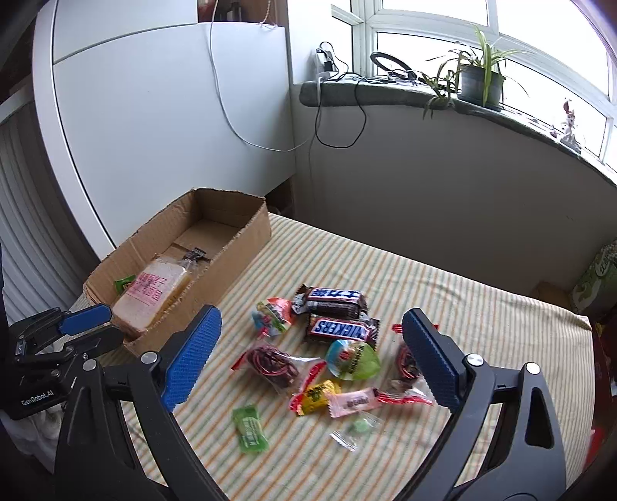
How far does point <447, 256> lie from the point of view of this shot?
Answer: 67.5 cm
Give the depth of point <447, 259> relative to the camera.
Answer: 68.4 cm
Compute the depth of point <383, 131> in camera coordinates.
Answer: 57.3 cm
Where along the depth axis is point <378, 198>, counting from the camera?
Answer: 69.8 cm
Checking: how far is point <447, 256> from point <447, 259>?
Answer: 1.6 cm
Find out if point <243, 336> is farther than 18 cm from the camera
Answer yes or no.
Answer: yes
